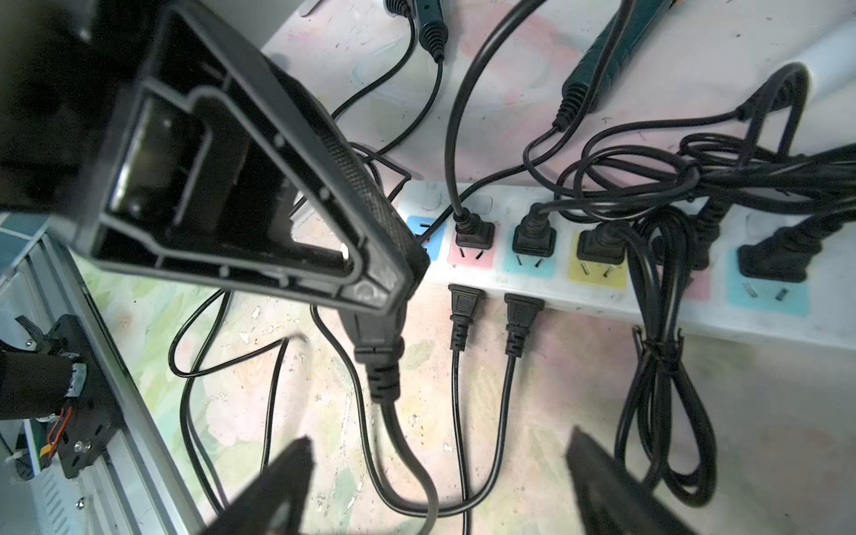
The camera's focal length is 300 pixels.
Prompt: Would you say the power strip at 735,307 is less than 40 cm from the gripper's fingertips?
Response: Yes.

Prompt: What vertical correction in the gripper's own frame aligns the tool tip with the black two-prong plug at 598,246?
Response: 2.1 cm up.

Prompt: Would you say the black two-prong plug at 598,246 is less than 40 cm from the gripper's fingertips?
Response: Yes.

